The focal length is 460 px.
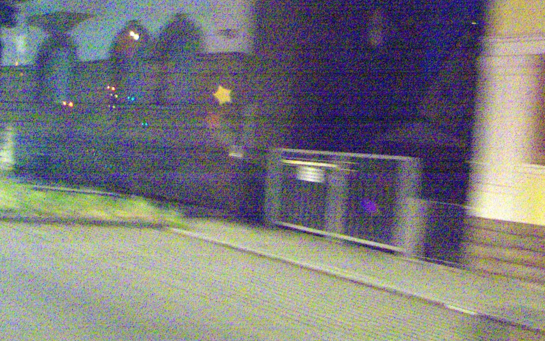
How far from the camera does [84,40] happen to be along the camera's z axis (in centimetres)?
1222

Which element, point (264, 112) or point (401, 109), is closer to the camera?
point (264, 112)

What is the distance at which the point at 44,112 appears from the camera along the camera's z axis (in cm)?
1297

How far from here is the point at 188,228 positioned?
7980 millimetres

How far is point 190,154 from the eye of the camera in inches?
393

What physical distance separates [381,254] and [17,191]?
6.70 metres

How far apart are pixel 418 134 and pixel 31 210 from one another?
9.85 m

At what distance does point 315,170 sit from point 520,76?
3655 millimetres

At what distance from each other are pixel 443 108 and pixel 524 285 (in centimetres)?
2717

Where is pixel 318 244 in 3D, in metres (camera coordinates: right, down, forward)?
(0.78, 1.22, 7.90)

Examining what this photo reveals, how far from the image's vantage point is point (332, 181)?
8400 mm

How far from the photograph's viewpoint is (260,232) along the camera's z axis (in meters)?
8.45

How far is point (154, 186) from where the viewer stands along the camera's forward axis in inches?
421

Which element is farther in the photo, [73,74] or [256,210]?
[73,74]

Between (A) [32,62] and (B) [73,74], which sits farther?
(A) [32,62]

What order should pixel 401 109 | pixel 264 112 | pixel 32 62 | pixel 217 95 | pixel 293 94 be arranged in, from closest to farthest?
pixel 217 95 < pixel 264 112 < pixel 293 94 < pixel 32 62 < pixel 401 109

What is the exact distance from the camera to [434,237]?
29.2ft

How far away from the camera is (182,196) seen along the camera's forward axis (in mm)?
10067

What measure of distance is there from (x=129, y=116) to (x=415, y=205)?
7082 millimetres

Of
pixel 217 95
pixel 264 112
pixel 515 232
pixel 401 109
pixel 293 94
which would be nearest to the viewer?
pixel 515 232

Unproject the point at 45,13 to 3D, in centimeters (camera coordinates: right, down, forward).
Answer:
(-617, -409, 1240)

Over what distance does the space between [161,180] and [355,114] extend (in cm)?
746

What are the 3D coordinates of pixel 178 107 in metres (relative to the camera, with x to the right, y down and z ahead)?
(-2.10, -1.36, 10.24)
